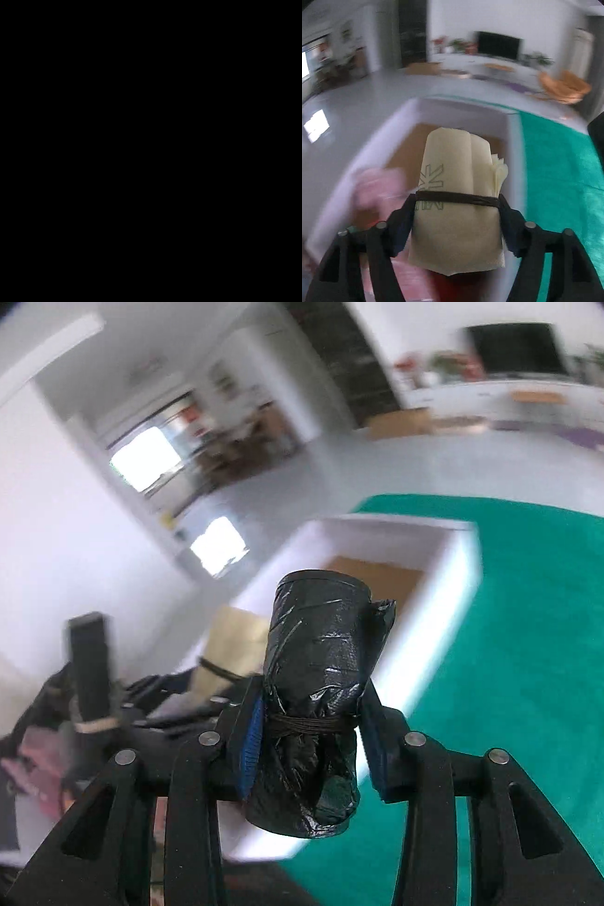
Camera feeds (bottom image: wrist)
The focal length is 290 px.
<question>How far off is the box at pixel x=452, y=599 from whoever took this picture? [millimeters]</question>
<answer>312 mm.</answer>
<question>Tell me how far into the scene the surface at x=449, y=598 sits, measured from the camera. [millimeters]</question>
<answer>I'd estimate 305 mm.</answer>
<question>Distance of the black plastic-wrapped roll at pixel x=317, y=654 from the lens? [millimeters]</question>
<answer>Somewhere near 113 mm.</answer>
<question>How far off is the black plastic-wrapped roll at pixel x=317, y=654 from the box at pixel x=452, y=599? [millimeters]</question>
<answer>About 265 mm apart.</answer>
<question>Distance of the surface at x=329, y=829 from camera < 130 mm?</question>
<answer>yes</answer>
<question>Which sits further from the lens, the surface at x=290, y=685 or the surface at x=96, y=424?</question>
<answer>Probably the surface at x=96, y=424.</answer>
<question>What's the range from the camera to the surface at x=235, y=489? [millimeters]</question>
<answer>Its depth is about 3870 mm.</answer>
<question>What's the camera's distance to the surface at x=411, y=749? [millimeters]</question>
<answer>Approximately 72 mm.</answer>
